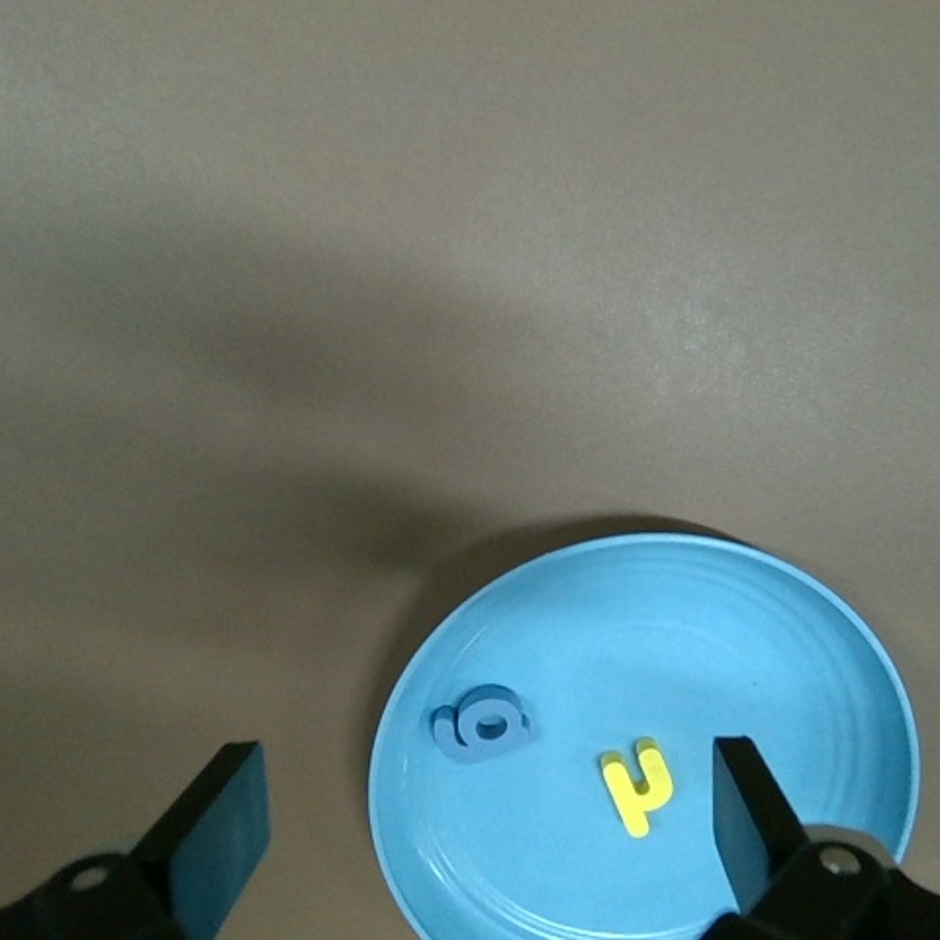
### If the aim is to nudge the small yellow foam letter at (643, 798) so it ends up nearer the small blue toy letter at (486, 725), should the gripper contact the small yellow foam letter at (643, 798) on its right or left side from the camera's perspective?
right

### Left or right: which direction should I push the blue plate at (682, 641) to close its gap with the photo's centre line?
left

### Which vertical edge of the picture, left or right, is furthest from the small yellow foam letter at (643, 798)?
left

